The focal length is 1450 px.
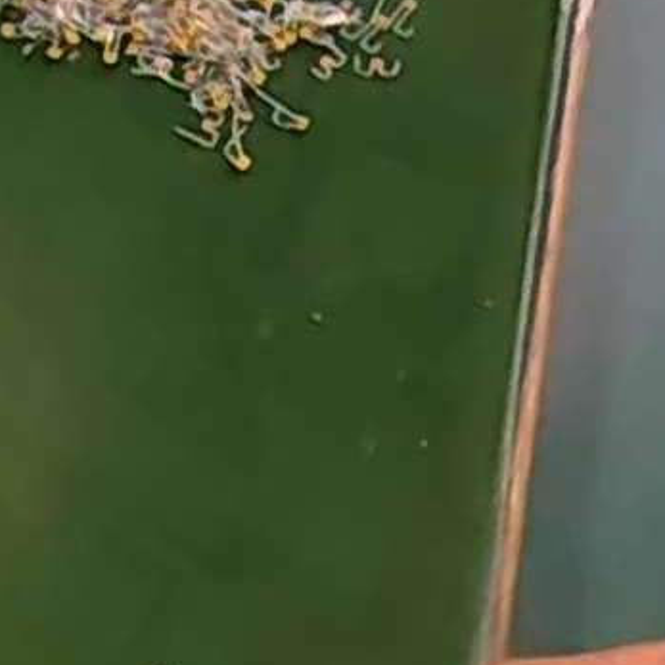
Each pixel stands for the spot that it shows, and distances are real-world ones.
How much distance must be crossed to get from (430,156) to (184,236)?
68mm

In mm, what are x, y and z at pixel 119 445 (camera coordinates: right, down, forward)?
(-48, 25, 331)

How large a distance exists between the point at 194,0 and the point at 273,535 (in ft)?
0.499

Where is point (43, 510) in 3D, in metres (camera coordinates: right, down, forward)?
(-0.064, 0.039, 0.323)

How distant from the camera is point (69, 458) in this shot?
1.078 ft

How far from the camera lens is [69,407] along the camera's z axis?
33.4 centimetres

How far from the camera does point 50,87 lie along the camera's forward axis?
375 millimetres

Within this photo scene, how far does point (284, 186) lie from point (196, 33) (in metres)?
0.052

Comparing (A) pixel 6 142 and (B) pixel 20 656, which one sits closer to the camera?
(B) pixel 20 656

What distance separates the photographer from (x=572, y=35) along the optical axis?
400mm

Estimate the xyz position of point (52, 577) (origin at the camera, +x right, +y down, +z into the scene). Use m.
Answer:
(-0.060, 0.052, 0.316)

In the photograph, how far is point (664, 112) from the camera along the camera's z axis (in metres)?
1.475

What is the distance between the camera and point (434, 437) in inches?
13.36

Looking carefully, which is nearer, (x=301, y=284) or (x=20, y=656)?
(x=20, y=656)

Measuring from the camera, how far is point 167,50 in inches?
15.06

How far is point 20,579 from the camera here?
1.037 ft

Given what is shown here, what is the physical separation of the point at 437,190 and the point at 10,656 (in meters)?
0.153

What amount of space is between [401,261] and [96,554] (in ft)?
0.339

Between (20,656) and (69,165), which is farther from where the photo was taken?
(69,165)

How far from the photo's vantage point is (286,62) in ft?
1.268

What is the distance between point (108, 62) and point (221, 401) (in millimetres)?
103
